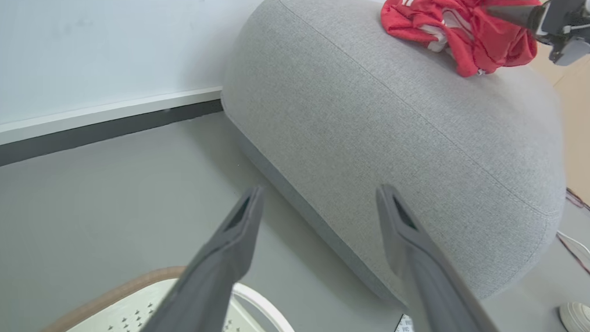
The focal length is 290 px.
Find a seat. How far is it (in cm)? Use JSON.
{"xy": [410, 127], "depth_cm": 34.4}
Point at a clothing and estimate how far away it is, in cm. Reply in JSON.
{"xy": [455, 22], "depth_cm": 40.4}
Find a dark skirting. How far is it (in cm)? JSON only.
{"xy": [78, 138], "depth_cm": 45.5}
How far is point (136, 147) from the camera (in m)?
0.51
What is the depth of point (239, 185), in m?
0.53
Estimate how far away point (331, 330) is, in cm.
43.1
